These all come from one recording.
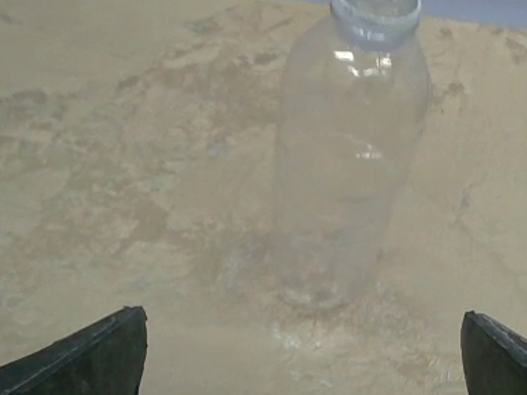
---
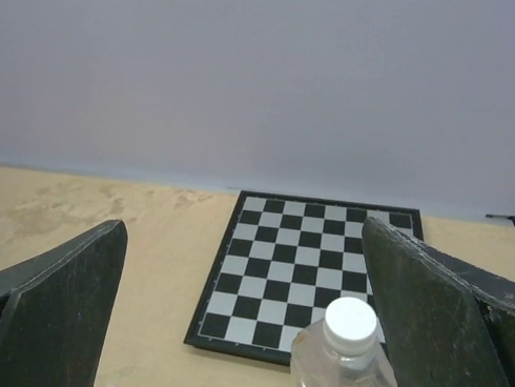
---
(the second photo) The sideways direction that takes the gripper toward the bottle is right.
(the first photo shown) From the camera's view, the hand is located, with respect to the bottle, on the left.
